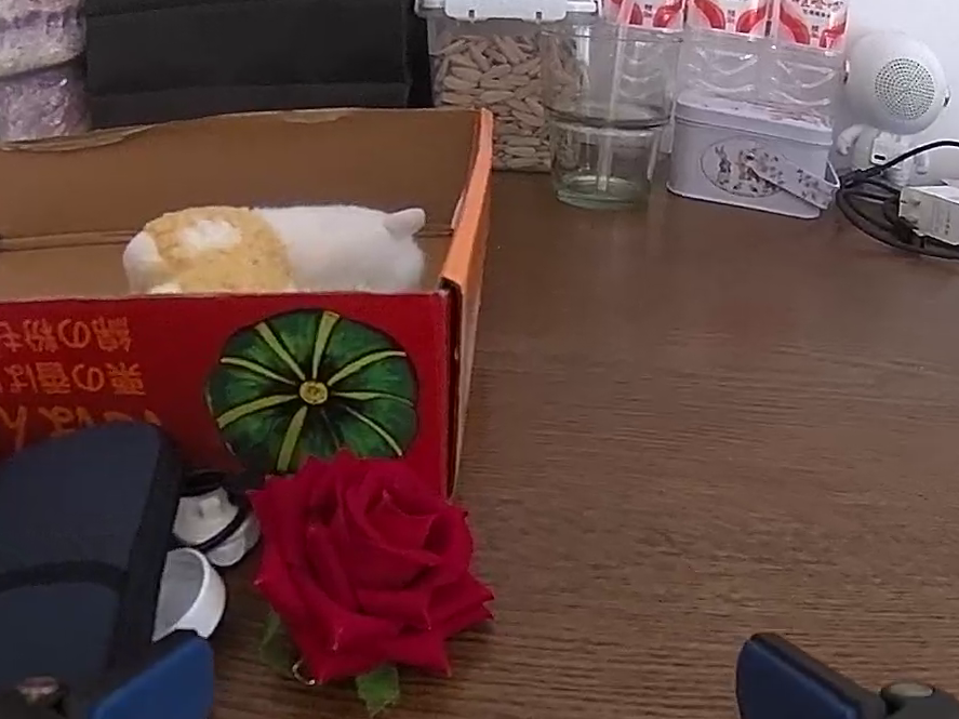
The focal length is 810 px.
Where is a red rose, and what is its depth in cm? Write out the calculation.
Pixel: (363, 572)
Edges: (258, 572), (471, 557)
Size in the image = sqrt((471 - 258)**2 + (572 - 557)**2) = 214 px
Real size ~ 5.0 cm
Depth = focal length * real size / size in the image = 810 * 5.0 / 214 = 18.9 cm
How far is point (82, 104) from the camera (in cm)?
56.8
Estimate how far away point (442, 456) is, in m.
0.227
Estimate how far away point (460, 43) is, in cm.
48.5
